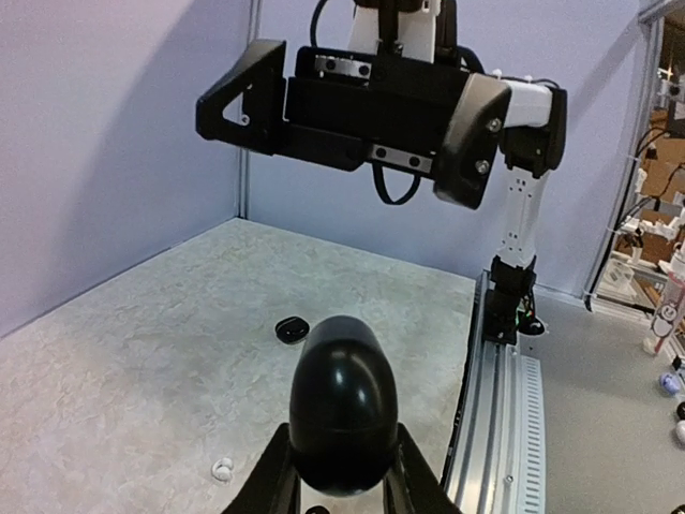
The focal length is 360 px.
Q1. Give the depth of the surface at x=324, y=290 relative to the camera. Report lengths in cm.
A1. about 74 cm

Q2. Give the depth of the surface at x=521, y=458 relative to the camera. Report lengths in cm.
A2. about 39 cm

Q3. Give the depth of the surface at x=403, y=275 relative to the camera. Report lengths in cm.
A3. about 84 cm

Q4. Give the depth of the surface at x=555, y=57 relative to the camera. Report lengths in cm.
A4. about 64 cm

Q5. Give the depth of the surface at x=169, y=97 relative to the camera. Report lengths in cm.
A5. about 71 cm

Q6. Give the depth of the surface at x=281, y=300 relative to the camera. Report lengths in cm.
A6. about 68 cm

